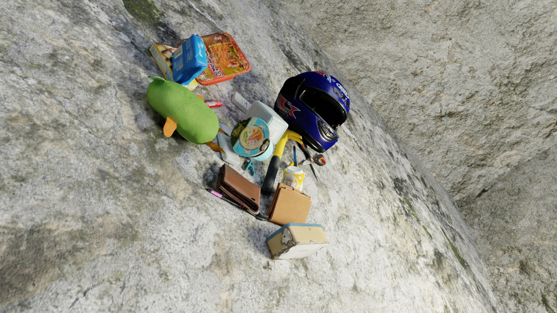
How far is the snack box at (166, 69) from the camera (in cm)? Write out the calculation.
Edges: (160, 43), (189, 89)
Actual size parallel to the image plane ≈ 15.1 cm
Size in the image = √((189 - 160)² + (89 - 43)²) = 54 px
Focal length ≈ 400 px
Distance = focal length × actual size / size in the image = 400 × 15.1 / 54 = 111.9 cm
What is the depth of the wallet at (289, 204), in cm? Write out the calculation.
Edges: (294, 188), (281, 225)
Actual size parallel to the image plane ≈ 10.6 cm
Size in the image = √((294 - 281)² + (225 - 188)²) = 39 px
Distance = focal length × actual size / size in the image = 400 × 10.6 / 39 = 108.7 cm
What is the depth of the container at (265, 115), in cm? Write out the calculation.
Edges: (250, 106), (282, 135)
Actual size parallel to the image plane ≈ 13.3 cm
Size in the image = √((282 - 250)² + (135 - 106)²) = 43 px
Distance = focal length × actual size / size in the image = 400 × 13.3 / 43 = 123.7 cm
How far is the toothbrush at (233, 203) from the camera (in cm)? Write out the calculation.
Edges: (205, 189), (267, 219)
Actual size parallel to the image plane ≈ 16.6 cm
Size in the image = √((267 - 205)² + (219 - 189)²) = 69 px
Distance = focal length × actual size / size in the image = 400 × 16.6 / 69 = 96.2 cm
